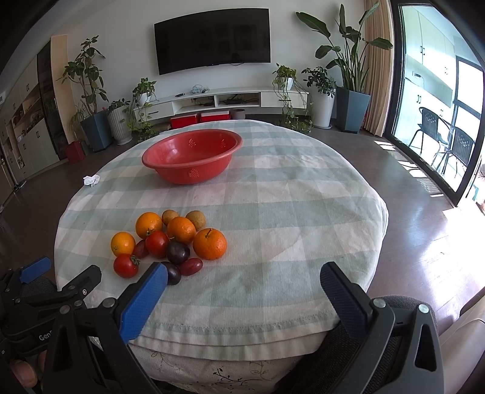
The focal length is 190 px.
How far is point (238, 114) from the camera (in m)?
2.006
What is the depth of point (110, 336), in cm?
4.1
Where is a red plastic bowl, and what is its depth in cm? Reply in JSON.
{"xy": [187, 158], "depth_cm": 40.3}
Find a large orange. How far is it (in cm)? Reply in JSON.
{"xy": [209, 245], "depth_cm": 19.8}
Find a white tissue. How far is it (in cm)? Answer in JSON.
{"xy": [93, 179], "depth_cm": 35.9}
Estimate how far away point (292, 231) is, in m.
0.238
